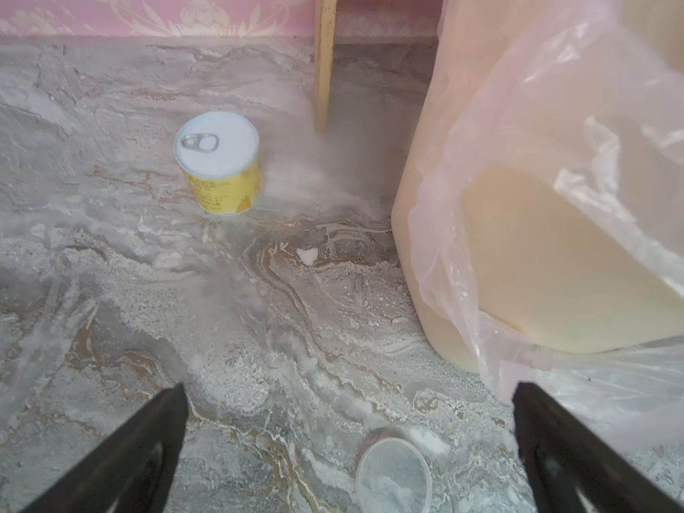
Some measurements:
claw tip to the yellow tin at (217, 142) distance: 275 millimetres.
